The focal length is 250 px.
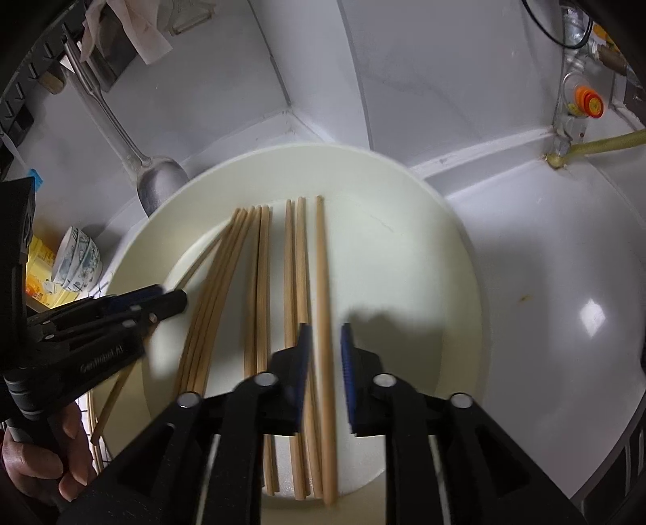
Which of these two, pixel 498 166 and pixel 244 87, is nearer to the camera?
pixel 498 166

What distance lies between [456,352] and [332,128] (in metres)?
0.228

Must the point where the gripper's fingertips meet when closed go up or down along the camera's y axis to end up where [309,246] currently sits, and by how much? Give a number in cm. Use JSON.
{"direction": "up", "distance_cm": 6.0}

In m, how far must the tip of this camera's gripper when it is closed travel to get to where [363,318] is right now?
0.040

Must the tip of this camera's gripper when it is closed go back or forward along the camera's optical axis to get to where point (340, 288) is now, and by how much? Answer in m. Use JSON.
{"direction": "forward", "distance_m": 0.045}

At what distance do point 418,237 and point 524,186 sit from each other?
0.632ft

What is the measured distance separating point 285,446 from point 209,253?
0.186 m

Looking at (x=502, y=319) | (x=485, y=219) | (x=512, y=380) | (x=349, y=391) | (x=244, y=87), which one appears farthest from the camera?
(x=244, y=87)

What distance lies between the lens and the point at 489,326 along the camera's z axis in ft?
0.280

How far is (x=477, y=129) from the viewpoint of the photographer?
177 mm

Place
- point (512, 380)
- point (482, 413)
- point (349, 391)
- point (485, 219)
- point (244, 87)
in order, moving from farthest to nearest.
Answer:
point (244, 87) → point (485, 219) → point (512, 380) → point (349, 391) → point (482, 413)

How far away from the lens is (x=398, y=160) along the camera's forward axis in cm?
18.4

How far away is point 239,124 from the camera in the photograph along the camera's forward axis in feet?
1.096

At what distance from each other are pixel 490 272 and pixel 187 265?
284mm

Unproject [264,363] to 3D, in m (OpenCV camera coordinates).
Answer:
(-0.040, 0.059, 0.156)

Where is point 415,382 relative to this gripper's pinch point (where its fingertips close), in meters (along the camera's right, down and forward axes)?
(0.053, 0.027, 0.001)

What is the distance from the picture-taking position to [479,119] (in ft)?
0.552

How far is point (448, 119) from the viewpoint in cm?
16.2

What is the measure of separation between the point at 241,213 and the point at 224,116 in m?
0.221

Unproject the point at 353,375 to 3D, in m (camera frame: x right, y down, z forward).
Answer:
(0.011, 0.037, 0.086)

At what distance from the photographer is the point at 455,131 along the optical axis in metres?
0.174

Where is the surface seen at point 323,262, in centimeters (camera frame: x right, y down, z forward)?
(-0.1, -1.0, 18.5)

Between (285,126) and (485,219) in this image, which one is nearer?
(485,219)

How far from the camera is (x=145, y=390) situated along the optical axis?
166 millimetres

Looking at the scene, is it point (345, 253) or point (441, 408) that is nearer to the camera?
point (441, 408)

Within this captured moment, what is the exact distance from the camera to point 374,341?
15.0 cm

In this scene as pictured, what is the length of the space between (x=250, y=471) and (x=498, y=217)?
0.263 meters
